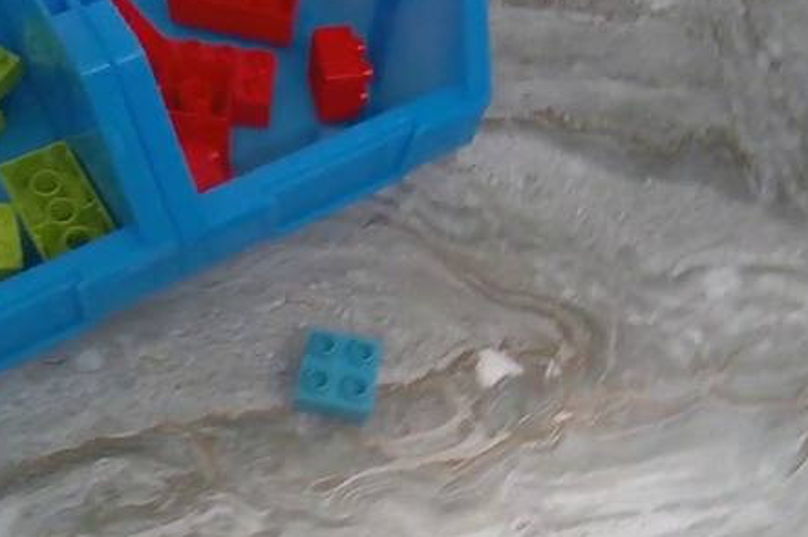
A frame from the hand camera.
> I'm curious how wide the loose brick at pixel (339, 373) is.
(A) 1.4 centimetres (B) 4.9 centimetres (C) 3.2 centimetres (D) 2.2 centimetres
(C)
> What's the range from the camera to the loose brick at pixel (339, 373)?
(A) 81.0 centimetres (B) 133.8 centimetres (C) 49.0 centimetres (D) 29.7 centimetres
(D)
